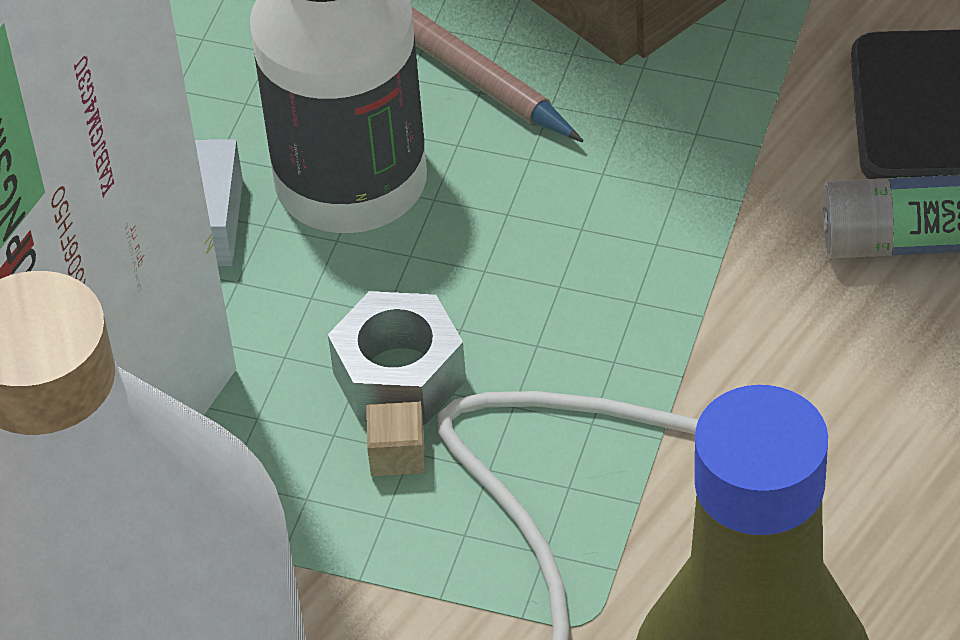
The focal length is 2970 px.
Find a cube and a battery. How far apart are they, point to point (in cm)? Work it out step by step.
Cube: pixel (395, 439), depth ≈ 94.2 cm
Battery: pixel (892, 216), depth ≈ 98.5 cm
Difference across the image ≈ 17.9 cm
Depth difference = 98.5 - 94.2 = 4.3 cm
Distance = √(difference across the image² + depth difference²) = √(17.9² + 4.3²) = 18.4 cm
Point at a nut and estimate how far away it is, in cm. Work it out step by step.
Location: (395, 330)
Edge pixels: (331, 354), (464, 361)
Size in the image = √((464 - 331)² + (361 - 354)²) = 133 px
True size ≈ 4.3 cm
Distance = focal length · true size / size in the image = 2970 · 4.3 / 133 = 96.0 cm
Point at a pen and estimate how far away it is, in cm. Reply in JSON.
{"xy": [488, 76], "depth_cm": 105.3}
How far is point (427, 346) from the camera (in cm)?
98.0
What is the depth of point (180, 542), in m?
0.625
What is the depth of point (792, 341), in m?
0.983
